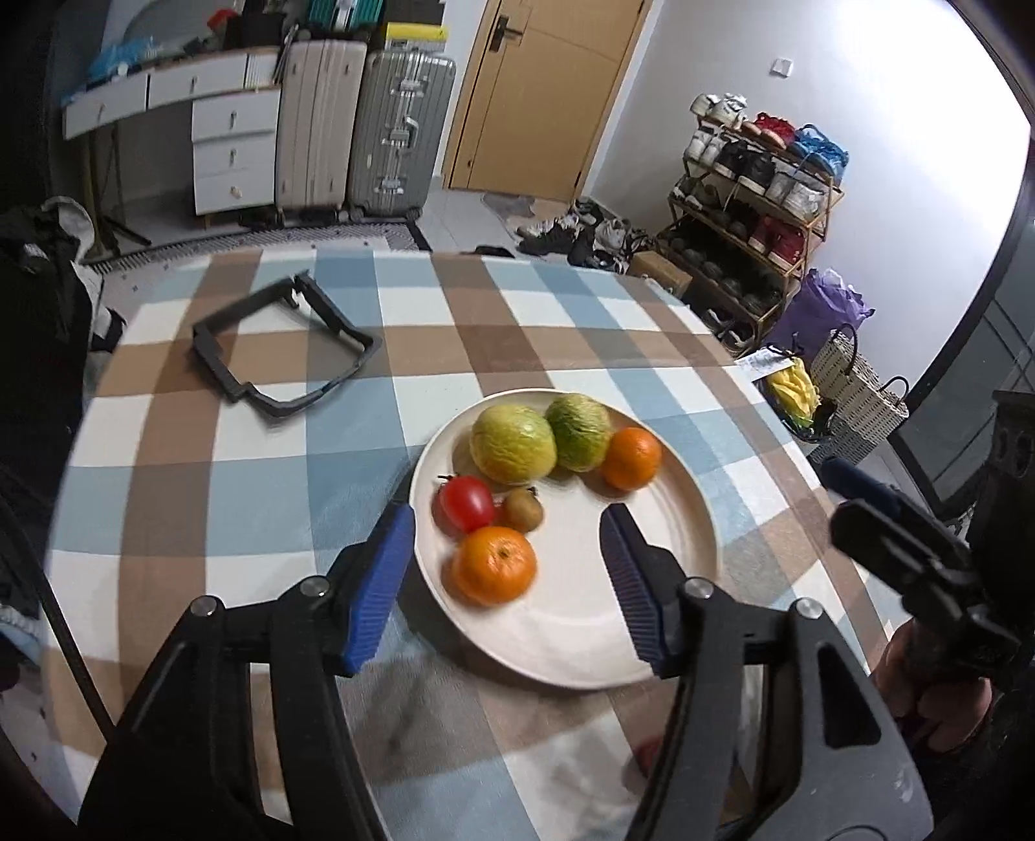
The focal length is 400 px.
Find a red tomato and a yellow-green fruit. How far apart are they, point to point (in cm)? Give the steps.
Red tomato: pixel (465, 497), depth ≈ 20.8 cm
Yellow-green fruit: pixel (512, 439), depth ≈ 22.1 cm
Gap across the image ≈ 3.9 cm
Depth gap = 22.1 − 20.8 = 1.3 cm
Straight-line distance = √(gap across the image² + depth gap²) = √(3.9² + 1.3²) = 4.1 cm
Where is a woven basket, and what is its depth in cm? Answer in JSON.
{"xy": [835, 369], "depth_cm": 80.9}
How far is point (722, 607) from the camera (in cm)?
6.6
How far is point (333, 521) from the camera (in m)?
0.203
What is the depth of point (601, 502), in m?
0.258
